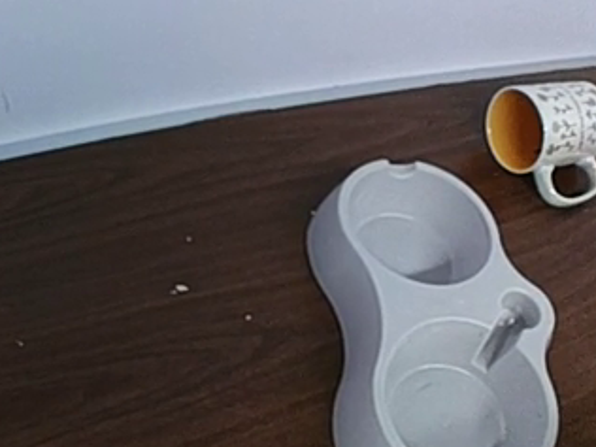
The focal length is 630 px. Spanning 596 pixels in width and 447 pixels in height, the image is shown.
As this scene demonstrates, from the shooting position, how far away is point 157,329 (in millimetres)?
443

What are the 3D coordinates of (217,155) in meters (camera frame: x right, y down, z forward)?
(-0.072, -0.062, 0.570)

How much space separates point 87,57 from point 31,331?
0.811ft

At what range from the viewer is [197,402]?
0.414 meters

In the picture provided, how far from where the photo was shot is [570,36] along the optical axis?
2.697 ft

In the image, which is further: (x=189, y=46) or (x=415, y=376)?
(x=189, y=46)

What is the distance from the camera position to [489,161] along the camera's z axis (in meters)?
0.643

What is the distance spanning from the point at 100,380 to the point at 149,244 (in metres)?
0.124

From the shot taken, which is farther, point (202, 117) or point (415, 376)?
point (202, 117)

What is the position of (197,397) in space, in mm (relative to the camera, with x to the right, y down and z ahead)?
(-67, 118, 416)

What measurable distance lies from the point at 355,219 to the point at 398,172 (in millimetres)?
57

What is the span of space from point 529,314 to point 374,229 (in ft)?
0.491

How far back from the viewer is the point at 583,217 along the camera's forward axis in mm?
618

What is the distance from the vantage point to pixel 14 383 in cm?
39.1

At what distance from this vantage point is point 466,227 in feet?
1.726

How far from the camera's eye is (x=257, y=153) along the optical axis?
582 mm

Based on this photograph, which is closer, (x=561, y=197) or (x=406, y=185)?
(x=406, y=185)

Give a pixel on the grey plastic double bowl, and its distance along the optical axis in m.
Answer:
[427,355], 0.444 m
